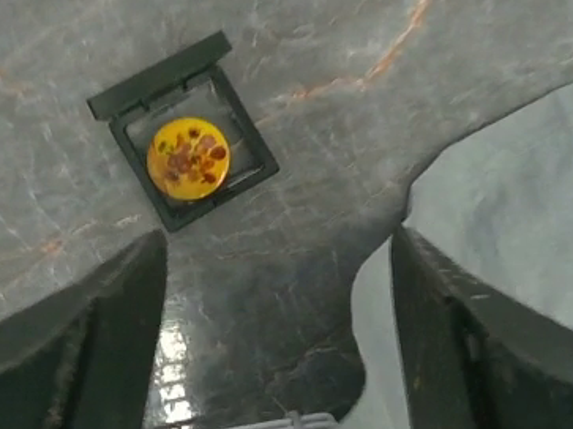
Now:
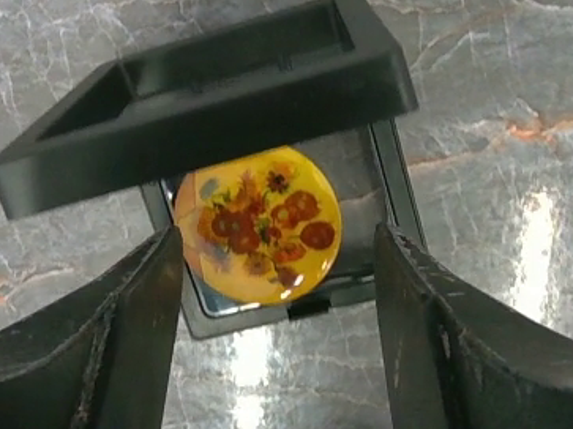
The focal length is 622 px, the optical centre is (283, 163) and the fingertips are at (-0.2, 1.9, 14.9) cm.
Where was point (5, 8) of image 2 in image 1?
[42, 94]
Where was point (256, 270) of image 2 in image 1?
[194, 179]
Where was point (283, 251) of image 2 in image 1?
[204, 165]
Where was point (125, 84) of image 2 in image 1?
[111, 111]
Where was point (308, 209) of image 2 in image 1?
[210, 142]
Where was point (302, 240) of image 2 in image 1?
[211, 157]
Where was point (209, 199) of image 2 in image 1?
[163, 151]
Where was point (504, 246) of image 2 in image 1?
[310, 150]
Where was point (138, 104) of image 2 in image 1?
[120, 116]
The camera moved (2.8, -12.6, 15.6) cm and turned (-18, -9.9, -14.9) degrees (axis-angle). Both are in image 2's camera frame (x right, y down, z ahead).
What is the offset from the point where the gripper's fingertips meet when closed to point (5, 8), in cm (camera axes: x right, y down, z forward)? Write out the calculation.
Match in image 1: (42, 94)
Lens distortion: small
Corrected for the turn = (42, 94) rotated by (18, 9.9, 14.9) degrees = (194, -159)
Parallax in x = 194 - 5 = 189 px
Pixels from centre = 194 - 283 = -89 px
Depth = (focal length * move right - pixels from centre * move ahead) / parallax = (622 * 2.8 - (-89) * 15.6) / 189 = (1741.6 - (-1388.4)) / 189 = 3130 / 189 = 16.6 cm
Right of the camera = (x - centre x) * depth / focal length = (5 - 283) * 16.6 / 622 = -7.4 cm
Down from the camera = (y - centre y) * depth / focal length = (8 - 163) * 16.6 / 622 = -4.1 cm
Offset = (right, down, depth) - fingertips = (-7.4, -4.1, 16.6) - (-0.2, 1.9, 14.9) = (-7.2, -6.0, 1.7) cm
Between the fingers? no
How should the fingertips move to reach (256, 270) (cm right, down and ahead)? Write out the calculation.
Match in image 1: (194, 179)
Lens distortion: small
Corrected for the turn = (194, 179) rotated by (18, 9.9, 14.9) degrees = (325, -29)
Parallax in y = -29 - 270 = -299 px
Pixels from centre = -29 - 163 = -192 px
Depth = (focal length * move down - pixels from centre * move ahead) / parallax = (622 * (-12.6) - (-192) * 15.6) / (-299) = (-7837.2 - (-2995.2)) / (-299) = -4842 / (-299) = 16.2 cm
Right of the camera = (x - centre x) * depth / focal length = (256 - 283) * 16.2 / 622 = -0.7 cm
Down from the camera = (y - centre y) * depth / focal length = (270 - 163) * 16.2 / 622 = 2.8 cm
Offset = (right, down, depth) - fingertips = (-0.7, 2.8, 16.2) - (-0.2, 1.9, 14.9) = (-0.5, 0.9, 1.3) cm
Between the fingers? maybe
